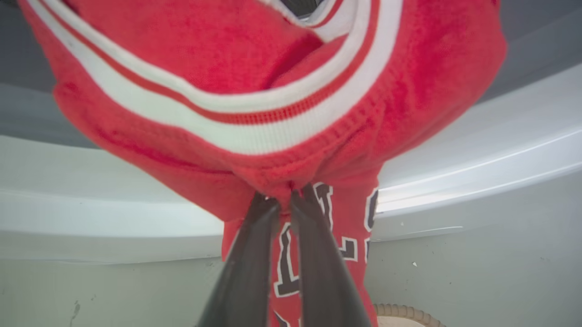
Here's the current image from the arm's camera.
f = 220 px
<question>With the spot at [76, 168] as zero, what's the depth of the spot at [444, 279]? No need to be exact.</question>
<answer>236 mm, approximately.</answer>
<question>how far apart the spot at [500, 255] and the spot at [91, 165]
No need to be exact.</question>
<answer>I get 557 mm.</answer>
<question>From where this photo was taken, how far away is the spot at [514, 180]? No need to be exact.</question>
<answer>127 mm from the camera.</answer>
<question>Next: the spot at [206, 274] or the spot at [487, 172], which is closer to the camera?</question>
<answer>The spot at [487, 172] is closer.</answer>
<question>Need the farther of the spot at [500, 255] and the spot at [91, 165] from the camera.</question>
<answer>The farther one is the spot at [500, 255].</answer>
